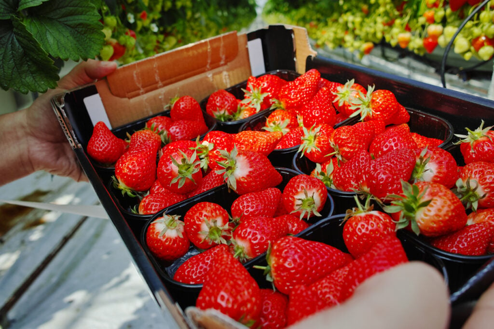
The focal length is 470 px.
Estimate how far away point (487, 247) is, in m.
0.290
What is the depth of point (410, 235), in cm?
28.0
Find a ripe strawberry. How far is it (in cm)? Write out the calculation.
Pixel: (302, 262)
Edge pixels: (266, 269), (349, 255)
Span in the image = sqrt((349 - 266)^2 + (269 - 255)^2) = 84 px
True span: about 4.7 cm
Depth = focal length * true span / span in the image = 470 * 4.7 / 84 = 26.3 cm
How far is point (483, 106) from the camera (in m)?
0.347
